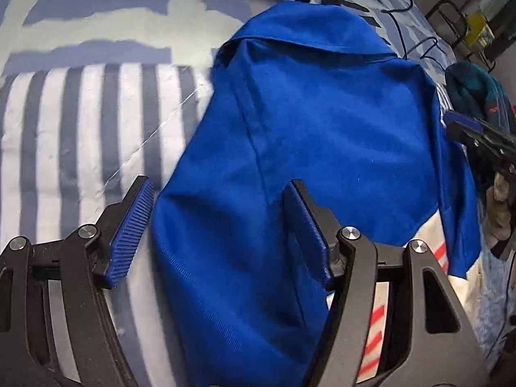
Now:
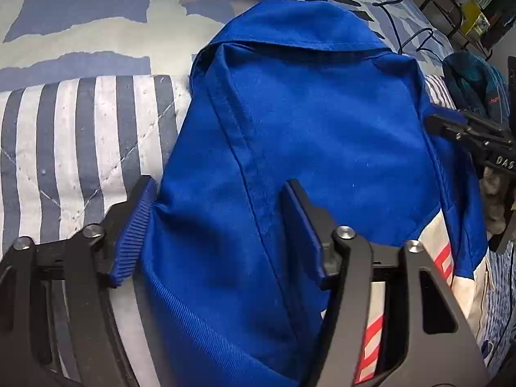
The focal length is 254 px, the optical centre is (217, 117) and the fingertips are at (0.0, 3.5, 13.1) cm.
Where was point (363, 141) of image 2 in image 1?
[368, 139]
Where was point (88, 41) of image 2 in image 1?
[110, 29]
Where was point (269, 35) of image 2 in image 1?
[286, 34]
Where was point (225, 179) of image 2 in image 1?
[242, 165]
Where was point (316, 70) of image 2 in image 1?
[326, 70]
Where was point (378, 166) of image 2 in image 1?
[380, 163]
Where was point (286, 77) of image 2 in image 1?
[299, 75]
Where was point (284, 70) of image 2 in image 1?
[297, 68]
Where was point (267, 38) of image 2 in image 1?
[284, 37]
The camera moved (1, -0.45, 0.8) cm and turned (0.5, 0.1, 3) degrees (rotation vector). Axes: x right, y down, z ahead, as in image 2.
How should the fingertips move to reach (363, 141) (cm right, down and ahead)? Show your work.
Match in image 1: (368, 139)
Lens distortion: too large to triangulate
Depth by eye: about 14.1 cm
Right of the camera: about 9.3 cm
Down from the camera: about 1.5 cm
From the fingertips = (right, down, depth) - fingertips = (9.3, 1.5, 14.1) - (0.0, 3.5, 13.1) = (9.3, -2.0, 1.0) cm
Between the fingers? no
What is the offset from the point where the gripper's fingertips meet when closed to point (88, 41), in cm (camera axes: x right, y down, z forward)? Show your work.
Match in image 1: (110, 29)
Lens distortion: too large to triangulate
Depth by eye: about 14.8 cm
Right of the camera: about -8.5 cm
Down from the camera: about -5.0 cm
From the fingertips = (right, down, depth) - fingertips = (-8.5, -5.0, 14.8) - (0.0, 3.5, 13.1) = (-8.5, -8.5, 1.7) cm
Between the fingers? no
